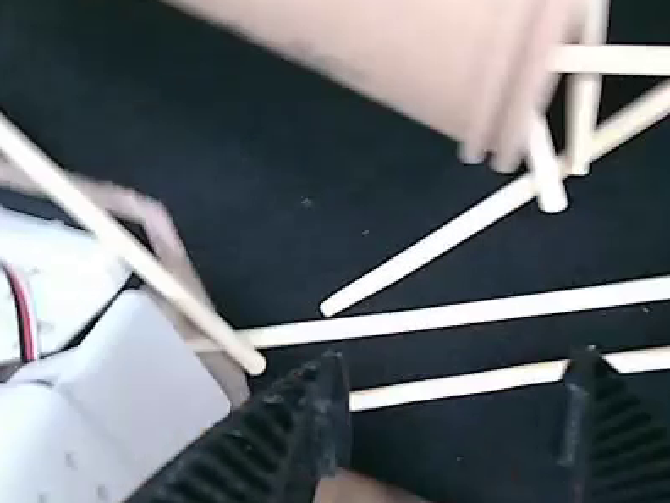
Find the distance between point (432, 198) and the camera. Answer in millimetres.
About 196 millimetres from the camera.
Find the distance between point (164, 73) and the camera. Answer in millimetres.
About 190 millimetres from the camera.
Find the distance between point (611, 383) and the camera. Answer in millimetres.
About 119 millimetres from the camera.
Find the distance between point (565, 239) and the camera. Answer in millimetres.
About 198 millimetres from the camera.
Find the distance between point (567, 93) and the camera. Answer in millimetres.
About 181 millimetres from the camera.
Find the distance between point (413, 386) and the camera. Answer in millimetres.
About 221 millimetres from the camera.
